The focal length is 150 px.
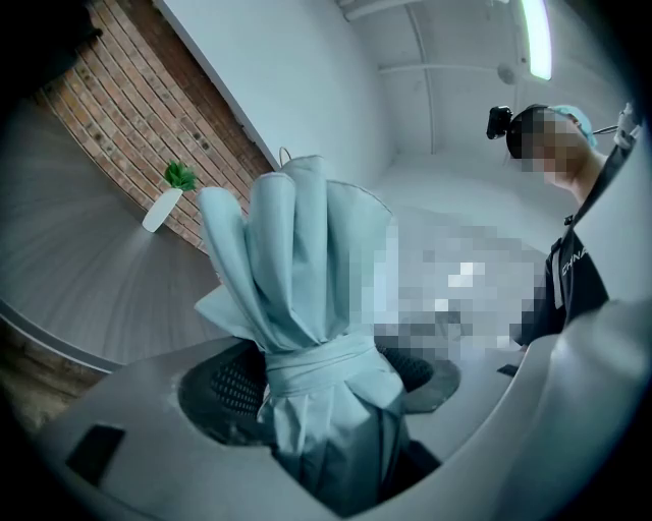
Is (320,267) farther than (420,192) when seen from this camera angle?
No

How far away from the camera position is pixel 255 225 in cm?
5.7

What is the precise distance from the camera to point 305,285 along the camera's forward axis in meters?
0.061

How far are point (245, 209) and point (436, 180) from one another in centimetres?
184.9

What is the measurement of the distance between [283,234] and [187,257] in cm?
75.7

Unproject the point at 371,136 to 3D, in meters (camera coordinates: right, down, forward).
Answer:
(0.453, -1.227, 1.282)

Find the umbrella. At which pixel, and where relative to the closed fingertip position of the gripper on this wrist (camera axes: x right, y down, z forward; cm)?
[296, 296], offset (-2.0, -3.8, -4.9)

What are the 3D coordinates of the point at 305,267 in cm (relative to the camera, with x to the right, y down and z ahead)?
(-0.9, 0.4, 6.1)

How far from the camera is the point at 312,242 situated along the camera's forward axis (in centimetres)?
6.1

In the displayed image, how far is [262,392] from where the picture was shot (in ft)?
0.214

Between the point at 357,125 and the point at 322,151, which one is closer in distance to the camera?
the point at 322,151

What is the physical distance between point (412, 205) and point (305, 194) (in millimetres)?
1647

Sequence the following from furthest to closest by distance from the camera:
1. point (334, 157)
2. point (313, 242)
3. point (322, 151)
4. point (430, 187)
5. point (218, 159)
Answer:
point (430, 187) > point (334, 157) > point (322, 151) > point (218, 159) > point (313, 242)

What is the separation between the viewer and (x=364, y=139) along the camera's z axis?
1.223 m

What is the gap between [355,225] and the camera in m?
0.063

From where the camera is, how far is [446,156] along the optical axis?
1.408m

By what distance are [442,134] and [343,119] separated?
143.9 cm

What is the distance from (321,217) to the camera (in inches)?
2.41
